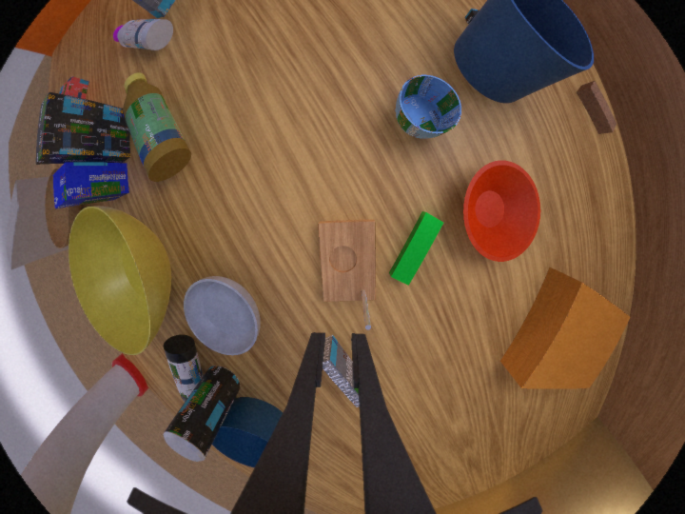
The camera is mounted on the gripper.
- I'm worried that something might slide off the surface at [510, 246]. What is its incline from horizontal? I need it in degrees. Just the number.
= 50
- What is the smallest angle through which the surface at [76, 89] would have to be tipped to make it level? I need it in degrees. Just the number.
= 90
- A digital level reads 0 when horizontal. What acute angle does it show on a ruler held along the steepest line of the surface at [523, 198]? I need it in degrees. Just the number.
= 50
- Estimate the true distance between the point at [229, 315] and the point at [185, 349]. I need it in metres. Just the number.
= 0.084
